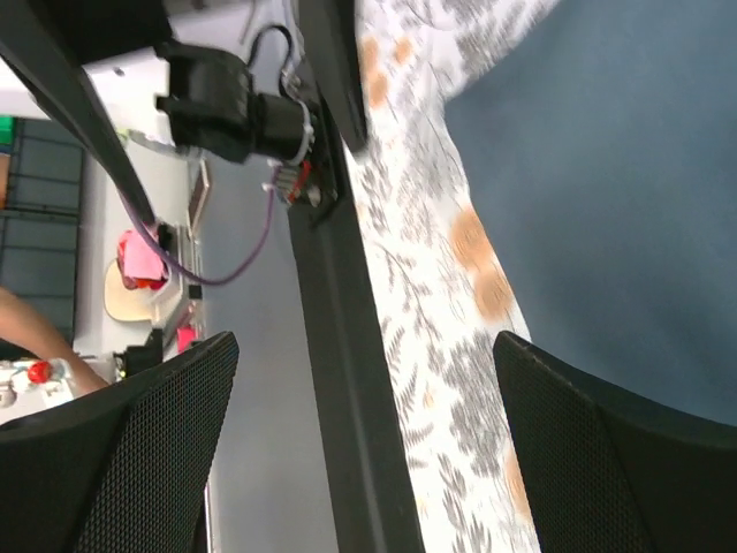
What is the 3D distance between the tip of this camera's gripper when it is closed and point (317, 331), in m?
0.306

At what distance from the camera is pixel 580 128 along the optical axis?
0.731 feet

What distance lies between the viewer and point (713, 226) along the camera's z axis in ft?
0.504

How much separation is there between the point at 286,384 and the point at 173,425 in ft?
1.370

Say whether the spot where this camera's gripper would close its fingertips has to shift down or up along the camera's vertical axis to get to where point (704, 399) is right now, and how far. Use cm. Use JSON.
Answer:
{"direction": "down", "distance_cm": 2.2}

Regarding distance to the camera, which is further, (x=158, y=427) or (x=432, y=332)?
(x=432, y=332)

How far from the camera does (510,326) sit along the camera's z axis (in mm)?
259

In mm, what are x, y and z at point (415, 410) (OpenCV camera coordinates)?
(33, 92, 324)

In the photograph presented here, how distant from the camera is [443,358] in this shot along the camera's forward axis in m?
0.302

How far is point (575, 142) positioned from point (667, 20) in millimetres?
59

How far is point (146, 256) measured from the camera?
1865 mm

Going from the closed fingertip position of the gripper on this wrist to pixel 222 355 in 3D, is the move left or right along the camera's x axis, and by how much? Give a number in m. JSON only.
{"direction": "left", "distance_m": 0.042}

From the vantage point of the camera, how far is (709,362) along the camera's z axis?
15.6 centimetres

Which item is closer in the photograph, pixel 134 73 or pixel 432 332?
pixel 432 332

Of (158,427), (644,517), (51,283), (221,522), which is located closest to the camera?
(644,517)

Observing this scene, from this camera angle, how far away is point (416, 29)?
34.4 cm

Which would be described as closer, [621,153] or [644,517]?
[644,517]

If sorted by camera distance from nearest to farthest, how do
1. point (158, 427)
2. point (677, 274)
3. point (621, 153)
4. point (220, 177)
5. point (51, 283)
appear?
point (158, 427), point (677, 274), point (621, 153), point (220, 177), point (51, 283)

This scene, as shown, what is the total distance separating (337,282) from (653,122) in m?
0.286

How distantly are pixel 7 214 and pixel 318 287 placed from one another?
220.1 centimetres

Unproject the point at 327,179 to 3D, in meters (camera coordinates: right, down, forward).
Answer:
(-0.040, -0.098, 0.435)

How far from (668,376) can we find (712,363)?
0.049ft

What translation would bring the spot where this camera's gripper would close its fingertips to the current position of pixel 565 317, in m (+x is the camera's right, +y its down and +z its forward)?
(0.087, -0.004, 0.047)

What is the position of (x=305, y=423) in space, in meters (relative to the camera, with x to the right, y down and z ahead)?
(-0.065, 0.145, 0.462)

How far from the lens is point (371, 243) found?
1.246ft

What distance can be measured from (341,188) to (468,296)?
0.190 meters

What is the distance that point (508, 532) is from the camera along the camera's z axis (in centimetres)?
25.3
